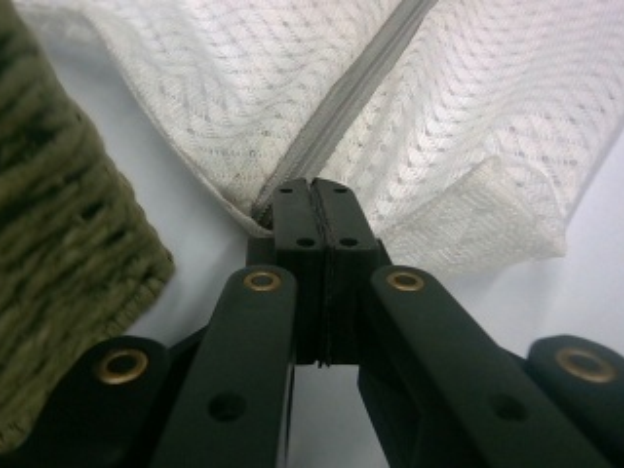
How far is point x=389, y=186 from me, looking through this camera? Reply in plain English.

11.6 cm, roughly.

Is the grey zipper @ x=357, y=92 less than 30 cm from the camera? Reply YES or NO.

YES

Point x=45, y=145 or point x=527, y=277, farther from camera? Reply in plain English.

point x=527, y=277

